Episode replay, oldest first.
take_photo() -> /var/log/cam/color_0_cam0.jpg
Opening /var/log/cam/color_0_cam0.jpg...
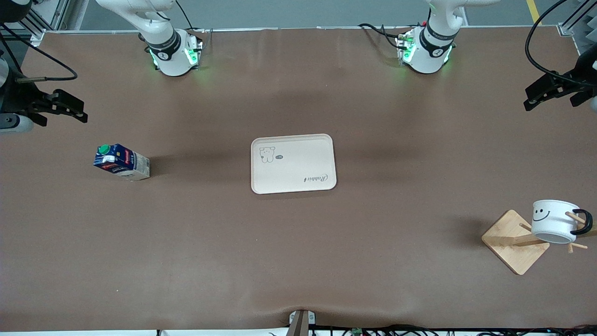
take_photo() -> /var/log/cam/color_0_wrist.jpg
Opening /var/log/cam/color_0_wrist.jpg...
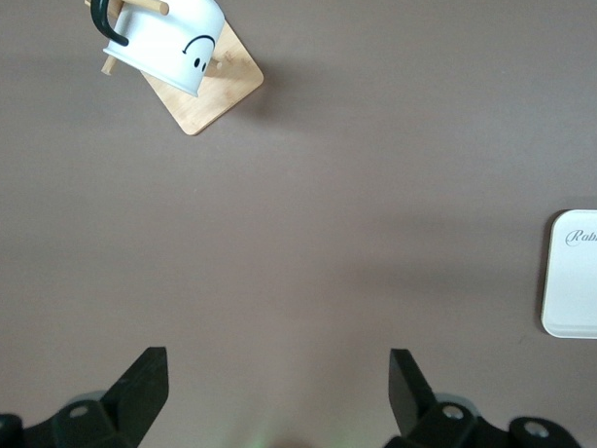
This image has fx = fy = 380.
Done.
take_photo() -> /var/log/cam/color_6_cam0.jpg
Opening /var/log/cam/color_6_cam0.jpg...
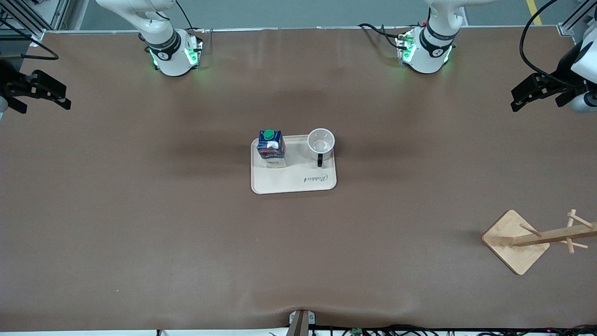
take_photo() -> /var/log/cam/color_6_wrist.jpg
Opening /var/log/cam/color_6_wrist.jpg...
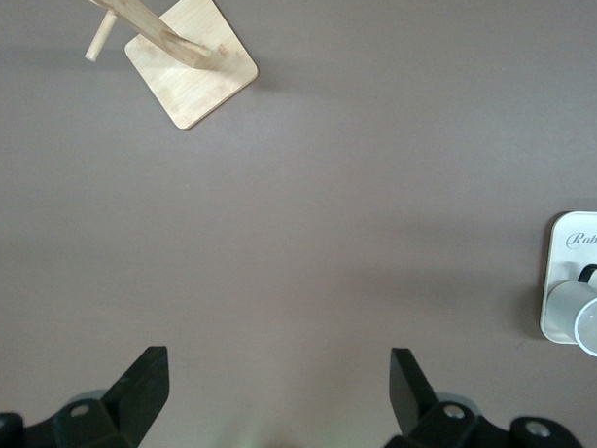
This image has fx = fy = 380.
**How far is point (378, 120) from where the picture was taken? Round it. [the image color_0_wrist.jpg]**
Maybe 61 centimetres.

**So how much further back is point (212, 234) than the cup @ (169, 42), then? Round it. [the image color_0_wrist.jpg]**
That's about 32 centimetres.

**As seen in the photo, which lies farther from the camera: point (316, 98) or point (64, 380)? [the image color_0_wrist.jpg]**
Point (64, 380) lies farther out.

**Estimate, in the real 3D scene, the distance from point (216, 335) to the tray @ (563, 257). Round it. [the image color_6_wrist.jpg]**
Around 60 centimetres.

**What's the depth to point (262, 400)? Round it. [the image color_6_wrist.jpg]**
It's about 68 centimetres away.

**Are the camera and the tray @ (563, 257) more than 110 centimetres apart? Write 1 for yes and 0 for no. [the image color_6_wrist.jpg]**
0

